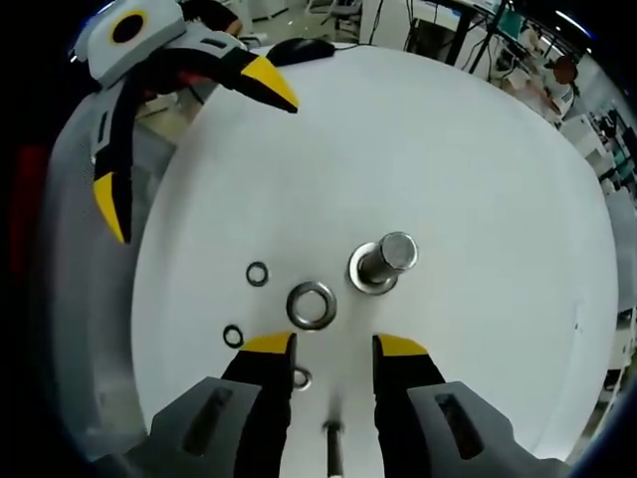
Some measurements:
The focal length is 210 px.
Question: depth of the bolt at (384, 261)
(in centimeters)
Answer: 8.9 cm

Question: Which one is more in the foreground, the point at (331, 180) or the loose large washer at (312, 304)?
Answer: The loose large washer at (312, 304)

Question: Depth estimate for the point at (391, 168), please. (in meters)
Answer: 0.177 m

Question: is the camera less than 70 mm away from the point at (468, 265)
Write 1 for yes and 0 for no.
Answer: 0

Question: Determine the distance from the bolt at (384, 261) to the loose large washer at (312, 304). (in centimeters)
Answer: 7.7 cm

